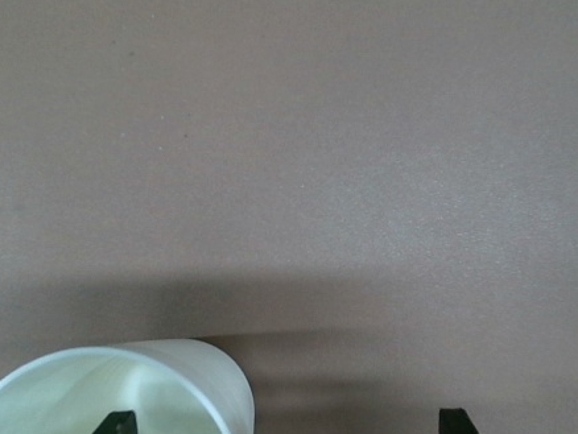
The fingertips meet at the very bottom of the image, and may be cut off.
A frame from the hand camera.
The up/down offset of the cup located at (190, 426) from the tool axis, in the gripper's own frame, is 22 mm down.
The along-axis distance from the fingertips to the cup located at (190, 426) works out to 35 mm.
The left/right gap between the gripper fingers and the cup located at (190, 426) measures 40 mm to the left.
